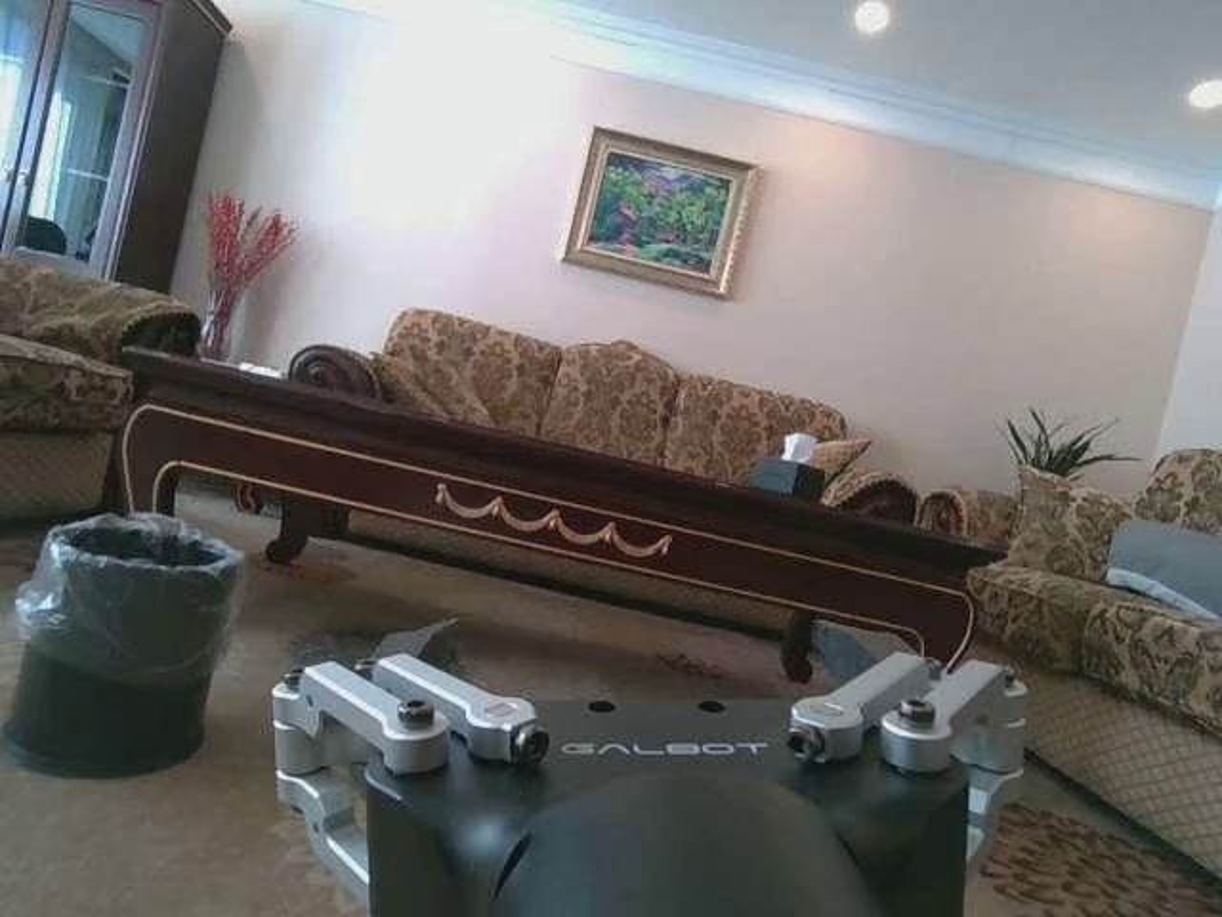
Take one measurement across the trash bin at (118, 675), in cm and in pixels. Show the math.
Real span ≈ 35.5 cm
Edge pixels: (107, 776), (136, 514)
Apparent span = sqrt((136 - 107)^2 + (776 - 514)^2) = 264 px
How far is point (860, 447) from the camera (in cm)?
281.8
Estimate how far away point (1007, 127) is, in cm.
355.1
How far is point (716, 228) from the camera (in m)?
3.556
